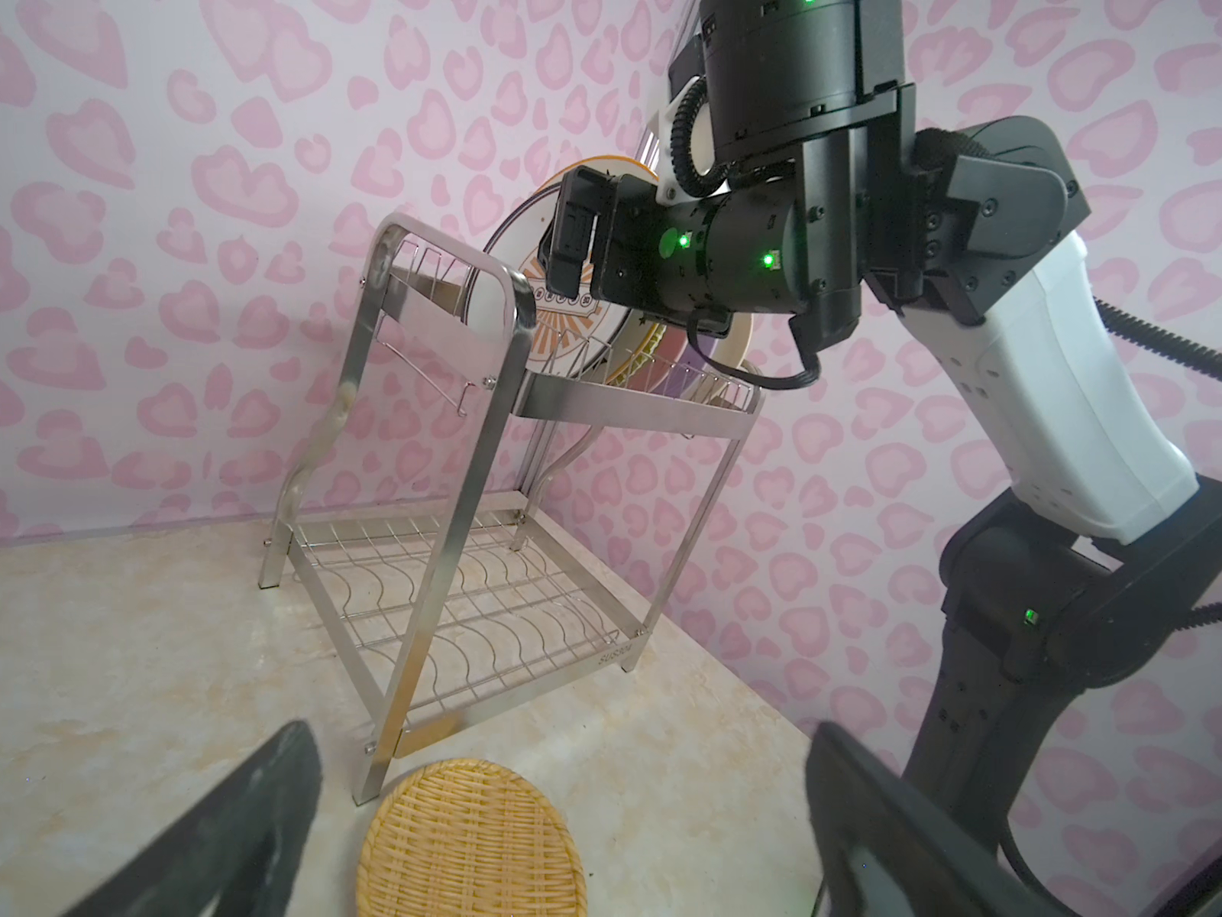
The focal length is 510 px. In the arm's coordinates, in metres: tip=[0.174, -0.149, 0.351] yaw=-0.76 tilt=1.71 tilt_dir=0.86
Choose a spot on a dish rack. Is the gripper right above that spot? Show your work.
Dish rack: pixel (603, 406)
Where the gripper would land: below the picture
Offset right in the picture ~ 0.037 m
Offset up in the picture ~ 0.307 m
Picture right, in the arm's axes = (cos(yaw), sin(yaw)) = (cos(-0.76), sin(-0.76)) = (0.725, -0.689)
Picture up, in the arm's axes = (-sin(yaw), cos(yaw)) = (0.689, 0.725)
Move = offset right * picture right + offset up * picture up = 0.037 * (0.725, -0.689) + 0.307 * (0.689, 0.725) = (0.238, 0.197) m
Target = tip + move = (0.174, -0.149) + (0.238, 0.197) = (0.412, 0.048) m
Distance to move = sqrt(0.238**2 + 0.197**2) = 0.309 m
Lined up (within 0.02 m)? 0.309 >= 0.02, so no
